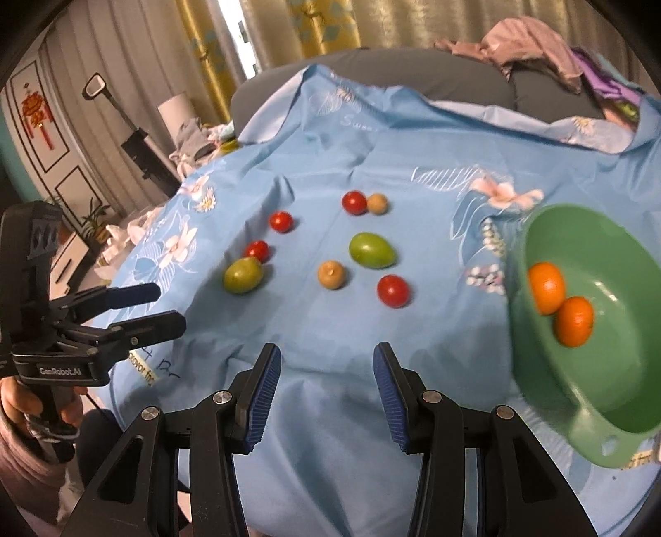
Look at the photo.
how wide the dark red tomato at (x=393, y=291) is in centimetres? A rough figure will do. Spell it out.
three centimetres
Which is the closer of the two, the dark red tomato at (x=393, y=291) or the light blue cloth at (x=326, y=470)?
the light blue cloth
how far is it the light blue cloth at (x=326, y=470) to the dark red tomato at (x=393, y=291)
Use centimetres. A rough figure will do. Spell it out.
fifteen centimetres
